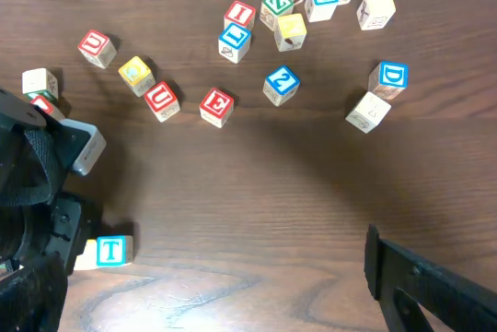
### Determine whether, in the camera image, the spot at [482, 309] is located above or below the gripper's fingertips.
In the camera image, the spot at [482, 309] is below the gripper's fingertips.

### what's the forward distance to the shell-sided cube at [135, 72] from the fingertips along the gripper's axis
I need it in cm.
I'd say 30 cm.

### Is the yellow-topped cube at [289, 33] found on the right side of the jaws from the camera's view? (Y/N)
Y

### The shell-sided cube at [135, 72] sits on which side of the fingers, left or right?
The shell-sided cube at [135, 72]? left.

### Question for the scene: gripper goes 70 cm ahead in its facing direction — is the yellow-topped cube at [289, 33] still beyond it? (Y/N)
N

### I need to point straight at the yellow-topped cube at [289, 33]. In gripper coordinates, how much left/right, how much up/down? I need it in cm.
Move the gripper 9 cm right and 7 cm up.

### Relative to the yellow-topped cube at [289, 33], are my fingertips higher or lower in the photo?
In the photo, the fingertips appear lower than the yellow-topped cube at [289, 33].

